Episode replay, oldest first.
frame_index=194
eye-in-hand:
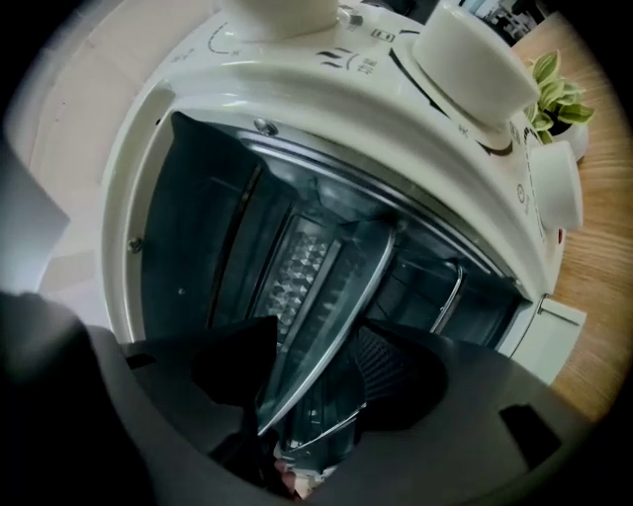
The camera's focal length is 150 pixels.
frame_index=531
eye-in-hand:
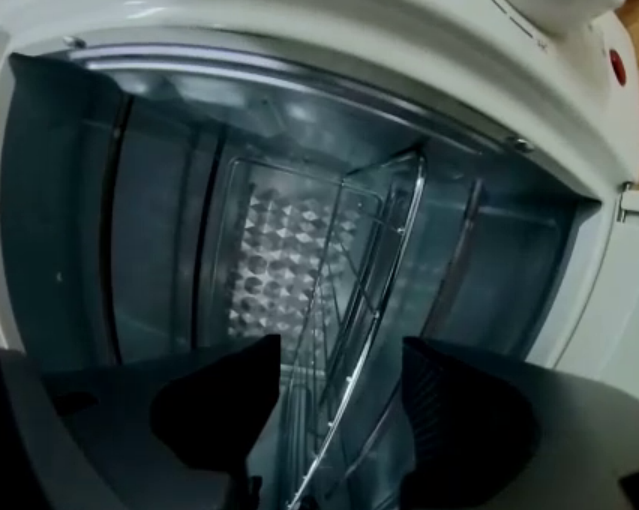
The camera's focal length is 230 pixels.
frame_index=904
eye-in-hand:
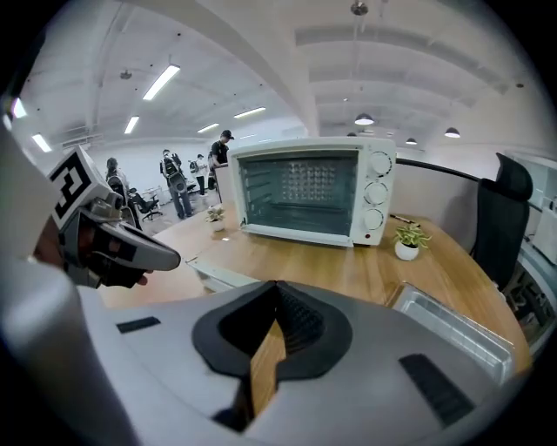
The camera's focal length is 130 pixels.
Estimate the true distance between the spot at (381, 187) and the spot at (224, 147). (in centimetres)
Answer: 286.9
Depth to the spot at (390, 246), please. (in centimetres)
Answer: 30.3
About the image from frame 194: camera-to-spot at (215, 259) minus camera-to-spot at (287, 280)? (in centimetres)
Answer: -19.0
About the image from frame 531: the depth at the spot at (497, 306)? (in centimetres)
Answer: 8.5
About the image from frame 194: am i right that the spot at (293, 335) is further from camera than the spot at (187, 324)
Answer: Yep.
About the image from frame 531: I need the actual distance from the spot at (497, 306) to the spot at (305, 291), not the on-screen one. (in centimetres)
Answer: 24.4
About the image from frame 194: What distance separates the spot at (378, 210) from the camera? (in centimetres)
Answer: 6.7
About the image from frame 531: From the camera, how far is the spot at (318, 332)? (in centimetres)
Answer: 32.4
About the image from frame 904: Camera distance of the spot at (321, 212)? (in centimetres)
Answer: 35.3
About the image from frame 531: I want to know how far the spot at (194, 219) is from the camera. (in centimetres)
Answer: 22.3
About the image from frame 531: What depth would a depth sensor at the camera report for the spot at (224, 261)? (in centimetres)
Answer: 28.7
